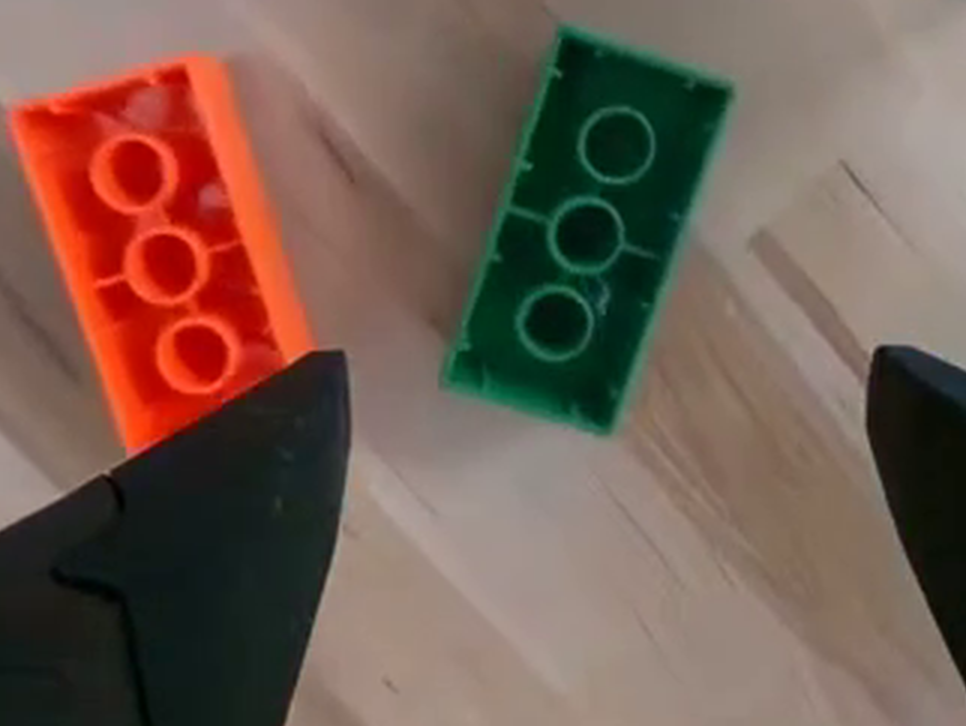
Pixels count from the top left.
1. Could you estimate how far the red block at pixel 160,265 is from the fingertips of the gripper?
0.092m
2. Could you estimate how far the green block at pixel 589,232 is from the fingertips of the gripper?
0.060m
